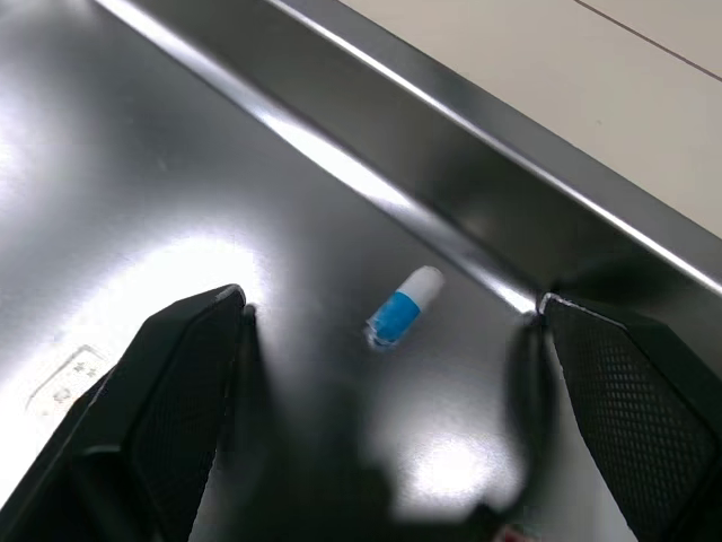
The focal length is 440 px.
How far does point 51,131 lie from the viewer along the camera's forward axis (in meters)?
0.125

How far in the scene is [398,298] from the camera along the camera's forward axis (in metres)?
0.108

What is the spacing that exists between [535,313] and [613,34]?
0.390 ft

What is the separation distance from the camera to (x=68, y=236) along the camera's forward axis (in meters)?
0.113

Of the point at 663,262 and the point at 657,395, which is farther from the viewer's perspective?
the point at 663,262

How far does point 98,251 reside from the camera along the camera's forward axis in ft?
0.366

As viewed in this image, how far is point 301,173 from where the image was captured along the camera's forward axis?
0.125 m

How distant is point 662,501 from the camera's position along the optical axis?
0.062 m

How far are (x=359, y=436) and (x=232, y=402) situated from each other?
3.0 cm

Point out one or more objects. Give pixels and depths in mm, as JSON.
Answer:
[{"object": "blue-white capsule", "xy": [403, 305], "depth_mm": 107}]

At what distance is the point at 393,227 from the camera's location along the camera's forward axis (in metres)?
0.119

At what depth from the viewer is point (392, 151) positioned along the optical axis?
0.115 meters

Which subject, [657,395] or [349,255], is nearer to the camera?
[657,395]

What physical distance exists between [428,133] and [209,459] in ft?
0.264

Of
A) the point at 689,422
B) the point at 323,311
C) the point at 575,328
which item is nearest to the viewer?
the point at 689,422

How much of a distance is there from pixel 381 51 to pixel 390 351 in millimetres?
69

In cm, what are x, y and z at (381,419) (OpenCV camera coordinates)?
(0.4, 3.3, 10.0)

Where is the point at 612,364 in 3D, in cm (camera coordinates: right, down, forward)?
(4.2, 1.5, 7.4)
